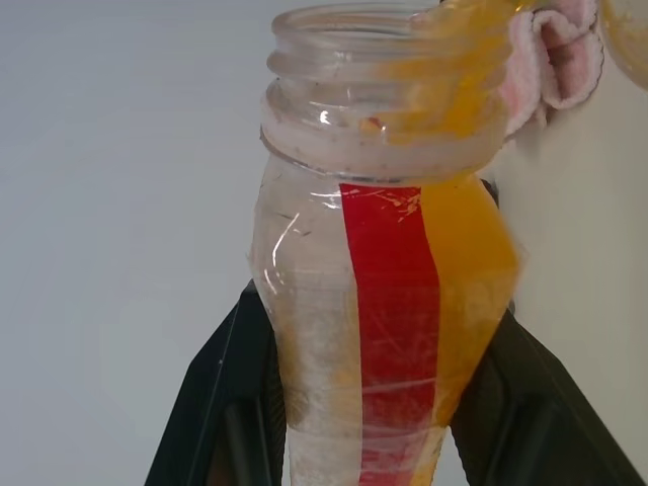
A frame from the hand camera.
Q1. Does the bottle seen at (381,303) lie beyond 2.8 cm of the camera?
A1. yes

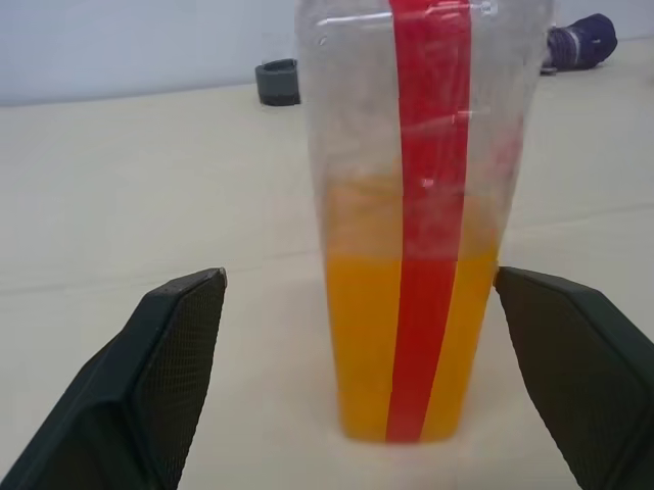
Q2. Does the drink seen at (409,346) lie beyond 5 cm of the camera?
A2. yes

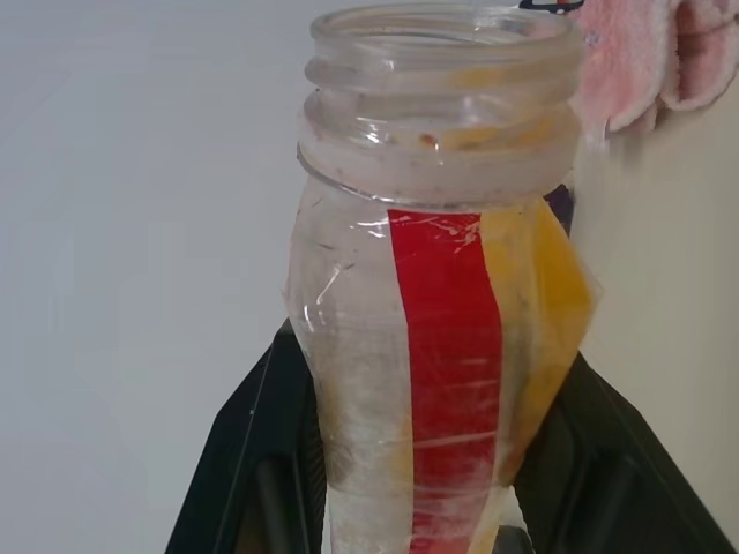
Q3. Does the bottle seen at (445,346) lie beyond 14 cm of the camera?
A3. no

